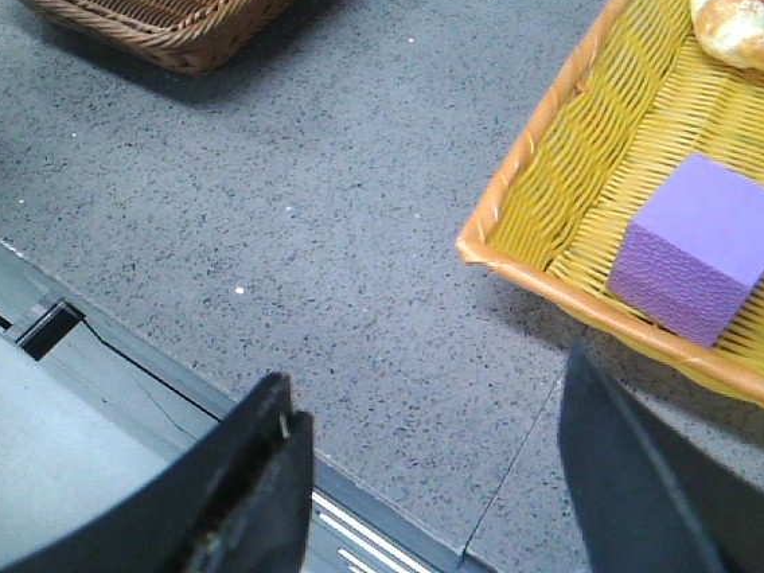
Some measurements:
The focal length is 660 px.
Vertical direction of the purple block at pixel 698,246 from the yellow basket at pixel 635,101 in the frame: down
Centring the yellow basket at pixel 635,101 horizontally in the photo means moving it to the left.
